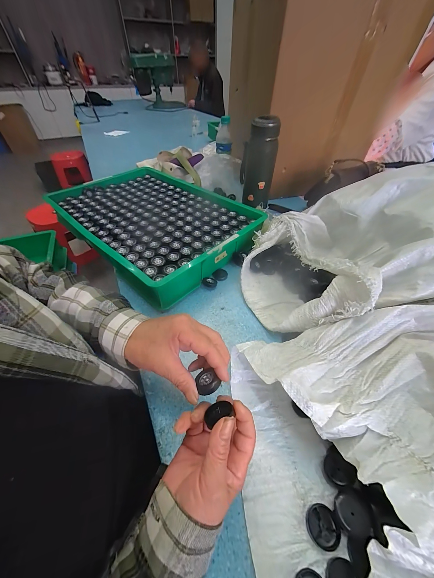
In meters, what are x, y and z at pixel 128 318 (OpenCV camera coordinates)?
(-0.102, 0.034, 0.236)

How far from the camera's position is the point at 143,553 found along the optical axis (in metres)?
0.171

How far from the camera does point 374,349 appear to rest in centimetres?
29.2

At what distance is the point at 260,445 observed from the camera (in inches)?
10.53

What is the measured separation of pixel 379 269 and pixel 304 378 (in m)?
0.209

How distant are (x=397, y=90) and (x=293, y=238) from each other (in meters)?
0.666

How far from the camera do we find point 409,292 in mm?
307

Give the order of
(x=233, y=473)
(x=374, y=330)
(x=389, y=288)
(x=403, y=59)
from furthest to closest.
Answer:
(x=403, y=59) > (x=389, y=288) > (x=374, y=330) > (x=233, y=473)

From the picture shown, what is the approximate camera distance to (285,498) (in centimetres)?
23.4

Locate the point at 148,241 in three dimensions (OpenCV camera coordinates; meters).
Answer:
(-0.158, -0.111, 0.477)

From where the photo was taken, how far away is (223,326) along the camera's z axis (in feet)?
1.287

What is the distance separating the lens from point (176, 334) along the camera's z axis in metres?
0.217

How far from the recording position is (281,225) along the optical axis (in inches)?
18.64

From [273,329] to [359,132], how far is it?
784 millimetres

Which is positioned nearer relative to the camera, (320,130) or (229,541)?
(229,541)

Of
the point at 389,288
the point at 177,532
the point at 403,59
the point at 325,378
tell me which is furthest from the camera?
the point at 403,59

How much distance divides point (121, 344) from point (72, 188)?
0.656 metres

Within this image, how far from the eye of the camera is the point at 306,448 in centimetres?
26.5

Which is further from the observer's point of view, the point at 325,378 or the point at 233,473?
the point at 325,378

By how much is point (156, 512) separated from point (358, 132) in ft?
3.383

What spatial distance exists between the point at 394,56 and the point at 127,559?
42.80 inches

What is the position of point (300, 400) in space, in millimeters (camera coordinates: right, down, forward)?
(92, 122, 225)

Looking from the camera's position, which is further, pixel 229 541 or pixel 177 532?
pixel 229 541
